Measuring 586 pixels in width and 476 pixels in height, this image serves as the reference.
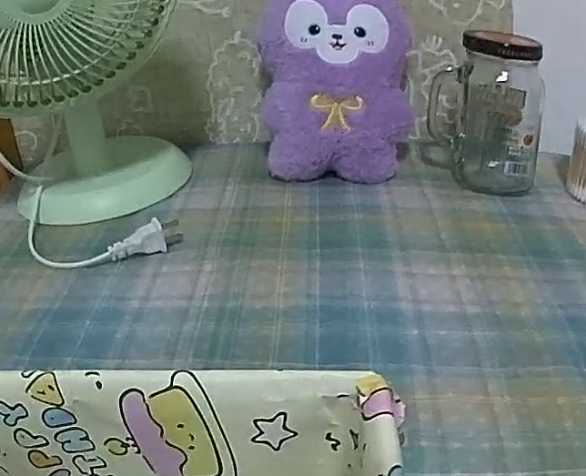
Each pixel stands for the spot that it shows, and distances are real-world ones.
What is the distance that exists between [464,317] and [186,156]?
33.2cm

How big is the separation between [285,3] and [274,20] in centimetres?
2.0

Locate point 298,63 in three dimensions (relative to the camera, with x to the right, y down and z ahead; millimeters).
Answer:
(8, -155, 482)

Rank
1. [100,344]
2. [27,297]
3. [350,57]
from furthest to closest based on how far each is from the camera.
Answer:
1. [350,57]
2. [27,297]
3. [100,344]

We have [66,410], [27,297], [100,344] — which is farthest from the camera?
[27,297]

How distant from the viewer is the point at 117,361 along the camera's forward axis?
31.0 cm

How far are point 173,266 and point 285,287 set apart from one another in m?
0.085

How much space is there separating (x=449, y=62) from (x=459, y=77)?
0.309ft

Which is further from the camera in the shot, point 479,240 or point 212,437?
point 479,240

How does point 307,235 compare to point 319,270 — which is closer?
point 319,270

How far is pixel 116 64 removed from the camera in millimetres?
404

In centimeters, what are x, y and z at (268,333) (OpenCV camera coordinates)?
(-1.4, 5.6, 32.9)

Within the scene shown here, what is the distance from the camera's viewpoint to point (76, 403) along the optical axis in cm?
16.0

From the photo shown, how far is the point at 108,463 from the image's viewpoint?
171 mm

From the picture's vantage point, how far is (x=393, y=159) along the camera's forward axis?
51.3cm

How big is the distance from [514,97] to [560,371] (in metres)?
0.256

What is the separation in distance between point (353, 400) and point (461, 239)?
0.293 meters

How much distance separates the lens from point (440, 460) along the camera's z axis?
0.245 metres

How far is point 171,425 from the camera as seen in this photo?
0.536 ft

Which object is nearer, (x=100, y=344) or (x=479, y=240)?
(x=100, y=344)

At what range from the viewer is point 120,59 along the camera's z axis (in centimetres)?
40.3

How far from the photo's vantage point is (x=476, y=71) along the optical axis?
459 millimetres

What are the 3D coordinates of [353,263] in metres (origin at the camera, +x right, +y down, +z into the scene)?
(0.042, 0.017, 0.393)
